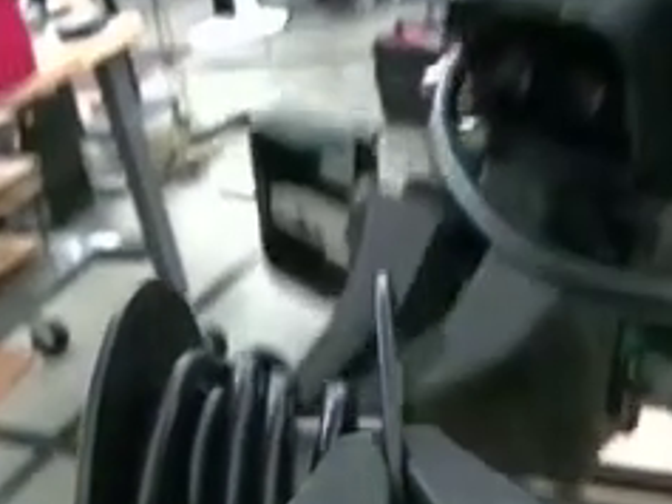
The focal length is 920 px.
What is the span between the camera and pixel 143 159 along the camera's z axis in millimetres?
2341

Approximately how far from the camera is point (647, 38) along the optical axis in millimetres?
180

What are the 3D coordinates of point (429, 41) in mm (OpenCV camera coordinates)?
(372, -844, 3765)

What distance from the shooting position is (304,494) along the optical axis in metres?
0.083

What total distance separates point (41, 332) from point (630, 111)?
2.818 metres

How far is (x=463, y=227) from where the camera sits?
0.217m

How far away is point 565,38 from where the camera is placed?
18.3 centimetres

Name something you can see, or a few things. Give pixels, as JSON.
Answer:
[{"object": "spool", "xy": [154, 468]}]

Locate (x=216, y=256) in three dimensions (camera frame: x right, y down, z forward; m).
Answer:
(-0.426, 0.018, 3.267)

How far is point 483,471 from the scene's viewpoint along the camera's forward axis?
90 millimetres

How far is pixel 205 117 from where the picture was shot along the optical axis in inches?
172.93

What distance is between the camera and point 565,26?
0.181 metres

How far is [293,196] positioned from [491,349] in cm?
8.5
